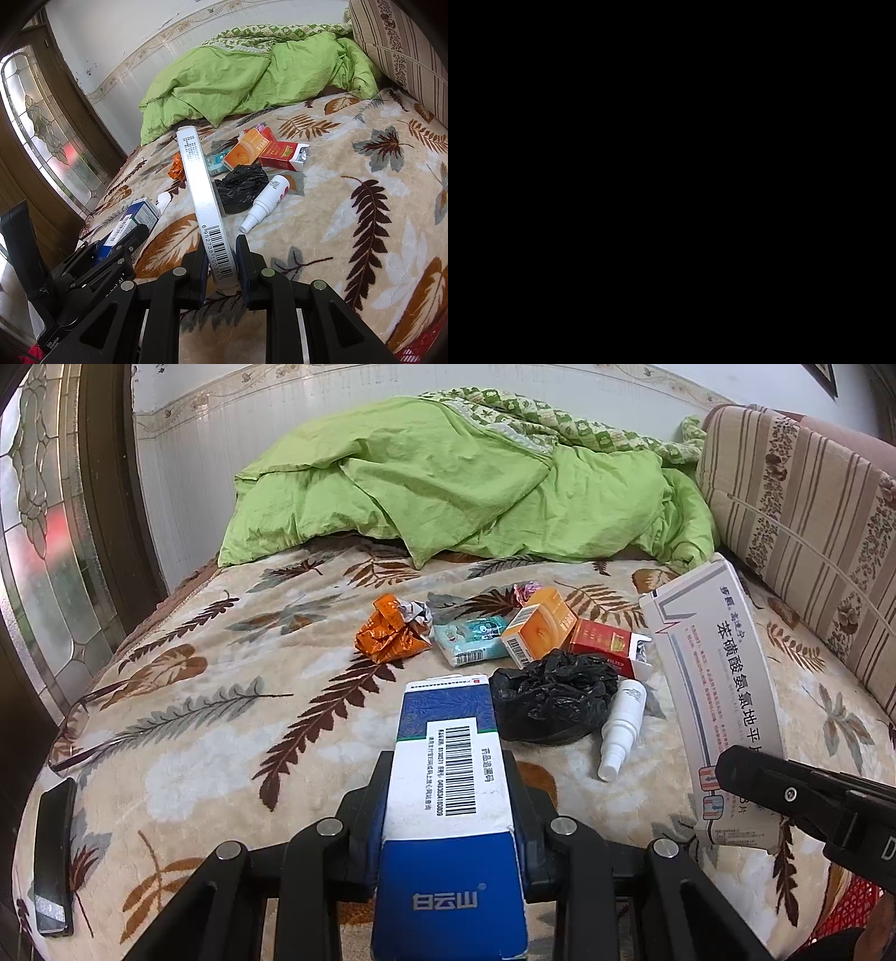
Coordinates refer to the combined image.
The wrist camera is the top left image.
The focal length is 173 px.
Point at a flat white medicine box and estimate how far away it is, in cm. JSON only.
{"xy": [204, 202], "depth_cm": 10.0}
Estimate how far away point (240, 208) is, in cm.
25.6
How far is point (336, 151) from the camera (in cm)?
25.7
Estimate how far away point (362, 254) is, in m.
0.130
